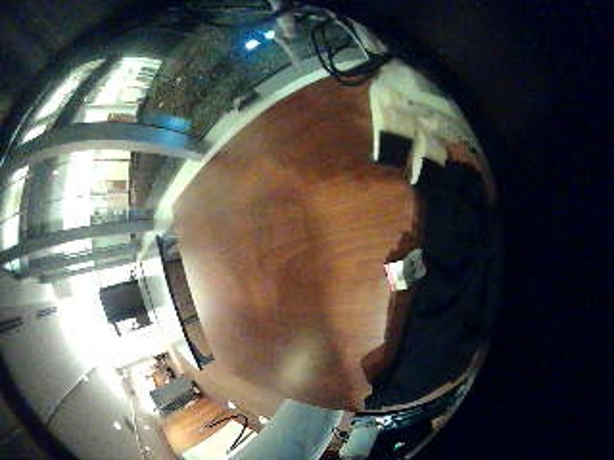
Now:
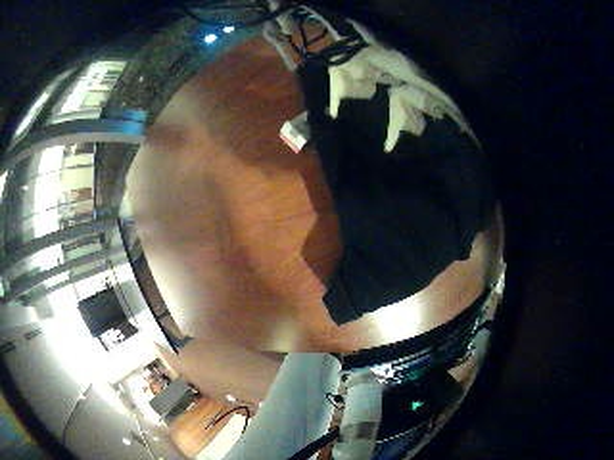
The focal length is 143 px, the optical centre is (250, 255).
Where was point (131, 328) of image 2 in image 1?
[149, 320]
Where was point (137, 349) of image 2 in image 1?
[150, 339]
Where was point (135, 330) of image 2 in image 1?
[152, 322]
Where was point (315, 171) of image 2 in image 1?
[400, 309]
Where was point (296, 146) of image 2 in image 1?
[396, 285]
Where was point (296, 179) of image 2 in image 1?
[382, 311]
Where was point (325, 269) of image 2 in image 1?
[373, 372]
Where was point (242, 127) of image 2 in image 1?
[347, 233]
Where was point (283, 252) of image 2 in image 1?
[347, 356]
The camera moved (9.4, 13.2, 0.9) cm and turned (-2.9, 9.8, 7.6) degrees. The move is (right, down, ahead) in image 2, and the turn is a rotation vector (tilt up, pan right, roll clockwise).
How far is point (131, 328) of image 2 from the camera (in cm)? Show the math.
Match in image 1: (149, 320)
Lens distortion: too large to triangulate
Depth ≈ 431.6 cm
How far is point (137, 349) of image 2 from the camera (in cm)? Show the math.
Match in image 1: (150, 339)
Lens distortion: too large to triangulate
Depth ≈ 440.4 cm
